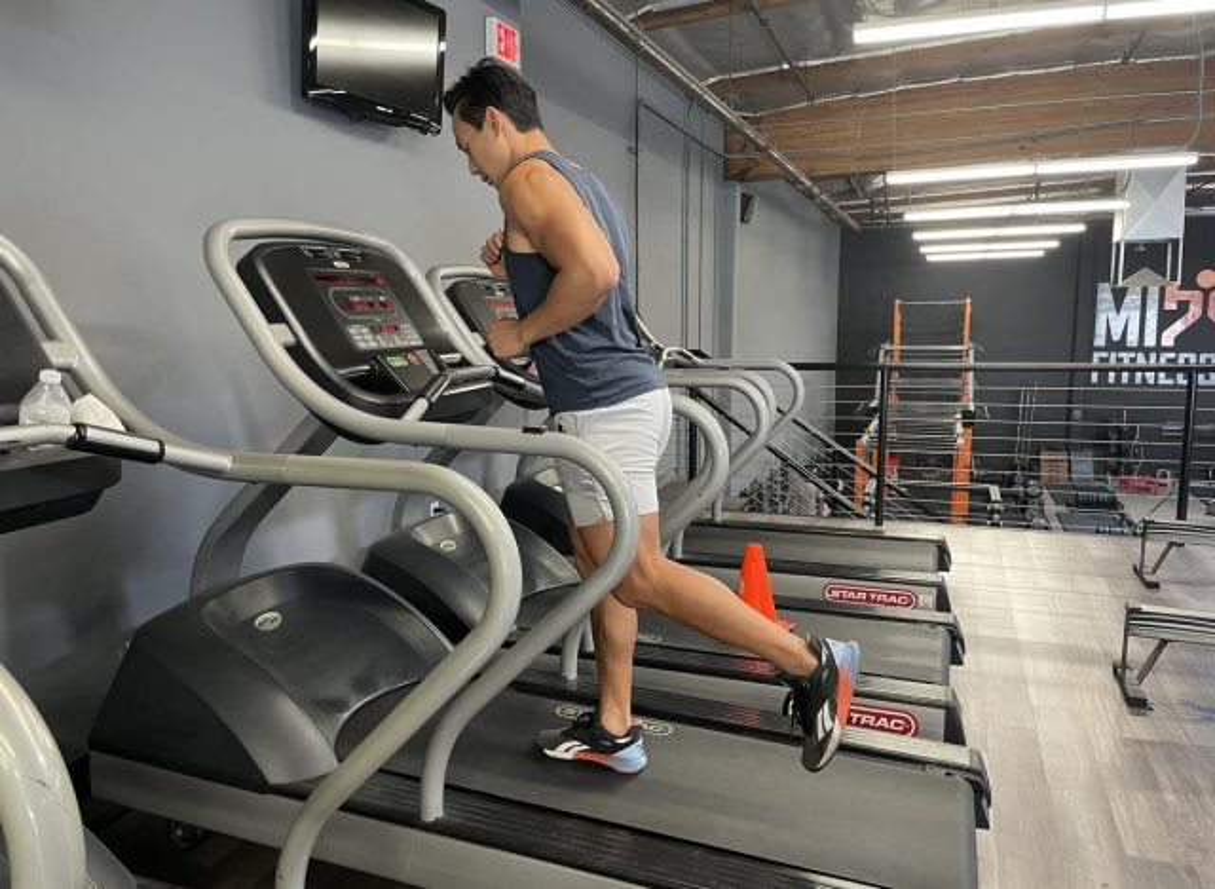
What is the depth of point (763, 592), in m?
2.89
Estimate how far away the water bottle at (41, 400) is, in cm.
135.4
